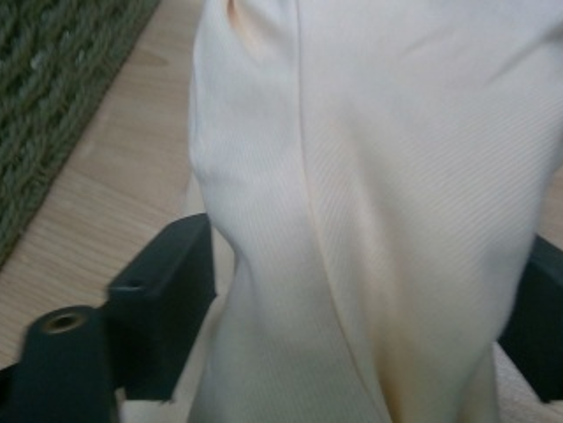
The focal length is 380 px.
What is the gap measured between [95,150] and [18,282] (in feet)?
0.192

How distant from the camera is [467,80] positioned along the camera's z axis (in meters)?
0.057

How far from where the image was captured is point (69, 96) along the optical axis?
15.5 centimetres

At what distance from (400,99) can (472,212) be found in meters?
0.024

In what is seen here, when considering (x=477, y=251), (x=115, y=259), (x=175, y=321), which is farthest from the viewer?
(x=115, y=259)

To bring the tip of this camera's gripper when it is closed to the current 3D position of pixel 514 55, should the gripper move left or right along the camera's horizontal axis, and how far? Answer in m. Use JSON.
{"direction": "right", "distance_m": 0.020}

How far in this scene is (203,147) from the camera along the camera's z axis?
6.9 cm

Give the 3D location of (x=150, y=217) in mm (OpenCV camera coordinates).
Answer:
(-51, 2, 153)

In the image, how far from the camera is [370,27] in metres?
0.069

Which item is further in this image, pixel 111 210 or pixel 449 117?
pixel 111 210

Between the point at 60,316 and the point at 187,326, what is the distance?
23 millimetres

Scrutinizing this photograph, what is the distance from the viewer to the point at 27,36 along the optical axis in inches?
5.11

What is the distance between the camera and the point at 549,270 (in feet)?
0.211

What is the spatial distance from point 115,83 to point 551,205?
0.187 m

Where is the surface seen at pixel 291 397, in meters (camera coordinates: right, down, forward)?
(0.002, 0.031, 0.063)

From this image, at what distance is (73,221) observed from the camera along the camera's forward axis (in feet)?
0.511

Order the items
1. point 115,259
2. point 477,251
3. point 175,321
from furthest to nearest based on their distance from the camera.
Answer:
point 115,259 → point 175,321 → point 477,251

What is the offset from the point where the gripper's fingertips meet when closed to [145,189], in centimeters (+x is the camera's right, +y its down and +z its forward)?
(-7.1, -1.5, 4.6)

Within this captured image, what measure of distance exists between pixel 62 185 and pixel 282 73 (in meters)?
0.130

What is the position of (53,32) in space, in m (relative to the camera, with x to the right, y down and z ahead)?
(-0.080, -0.063, 0.139)

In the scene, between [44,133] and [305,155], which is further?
[44,133]

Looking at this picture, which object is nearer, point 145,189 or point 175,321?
point 175,321

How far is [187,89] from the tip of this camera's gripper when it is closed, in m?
0.103

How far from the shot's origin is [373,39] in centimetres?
6.9

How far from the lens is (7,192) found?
142 mm

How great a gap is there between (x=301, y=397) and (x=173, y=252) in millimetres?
36

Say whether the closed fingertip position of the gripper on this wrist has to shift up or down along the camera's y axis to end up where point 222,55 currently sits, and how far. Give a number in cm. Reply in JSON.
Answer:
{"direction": "up", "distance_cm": 4.0}
